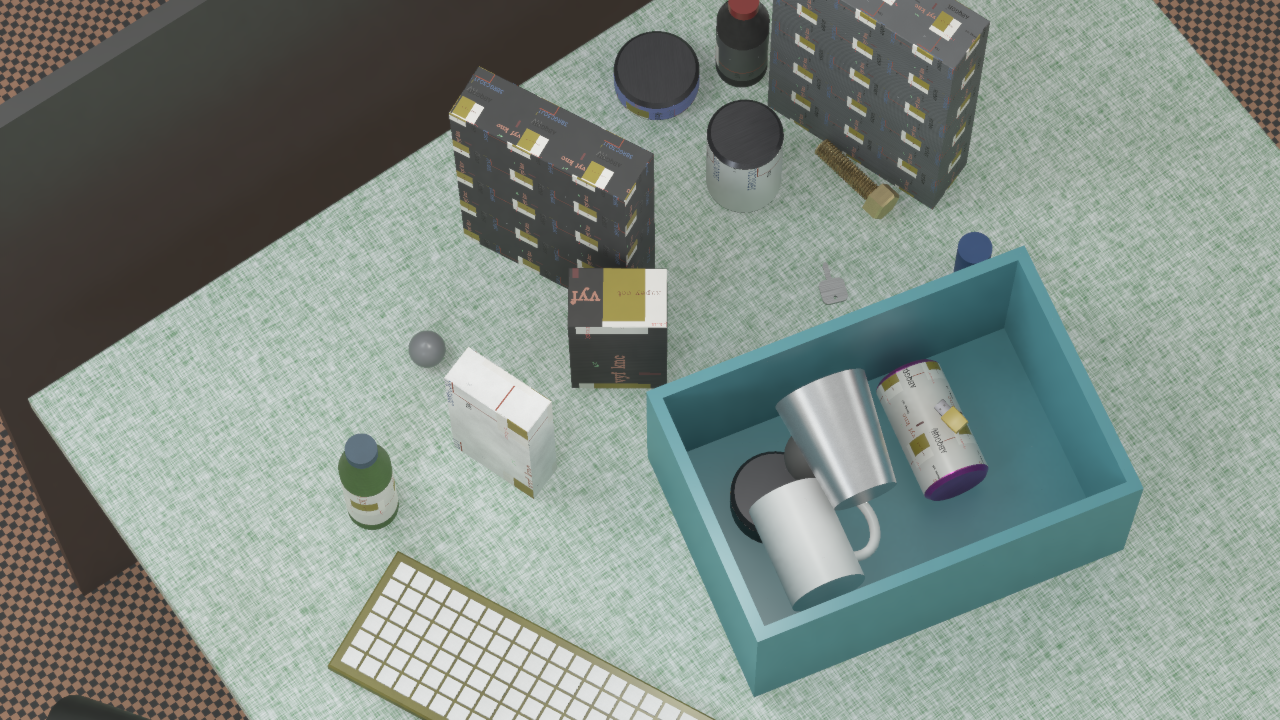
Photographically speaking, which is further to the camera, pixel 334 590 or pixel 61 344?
pixel 61 344

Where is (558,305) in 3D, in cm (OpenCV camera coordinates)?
(-7.9, -5.3, 378.1)

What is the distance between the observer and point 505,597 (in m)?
3.671

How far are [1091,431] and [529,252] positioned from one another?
0.574m

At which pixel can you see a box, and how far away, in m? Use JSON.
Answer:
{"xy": [501, 422], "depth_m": 3.564}

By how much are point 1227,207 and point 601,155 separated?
674mm

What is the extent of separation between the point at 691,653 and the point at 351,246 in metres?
0.532

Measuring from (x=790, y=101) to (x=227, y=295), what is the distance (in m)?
0.581

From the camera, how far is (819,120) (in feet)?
12.492

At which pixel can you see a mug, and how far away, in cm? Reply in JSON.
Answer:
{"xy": [810, 543], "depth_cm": 357.2}

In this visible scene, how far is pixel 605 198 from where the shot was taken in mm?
3531

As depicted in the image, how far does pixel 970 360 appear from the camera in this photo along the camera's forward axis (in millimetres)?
3753

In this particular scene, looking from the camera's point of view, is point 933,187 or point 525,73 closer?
point 933,187

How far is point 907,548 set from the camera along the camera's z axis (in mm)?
3682

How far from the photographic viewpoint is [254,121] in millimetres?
3823

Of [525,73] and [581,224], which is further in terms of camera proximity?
[525,73]

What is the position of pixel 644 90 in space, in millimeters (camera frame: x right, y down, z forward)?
(4, -265, 3827)

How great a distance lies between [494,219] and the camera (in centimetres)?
372.4

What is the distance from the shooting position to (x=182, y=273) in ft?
13.147
